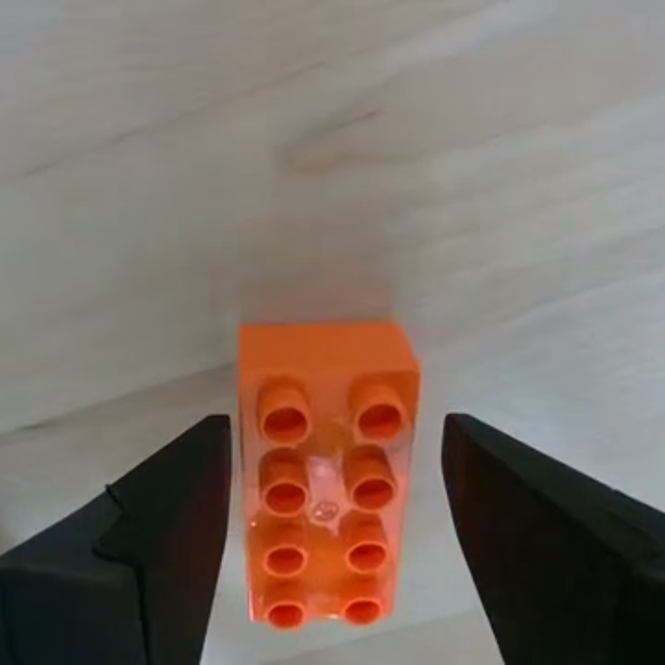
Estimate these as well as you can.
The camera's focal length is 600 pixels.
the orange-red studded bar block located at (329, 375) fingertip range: 0.8 inches
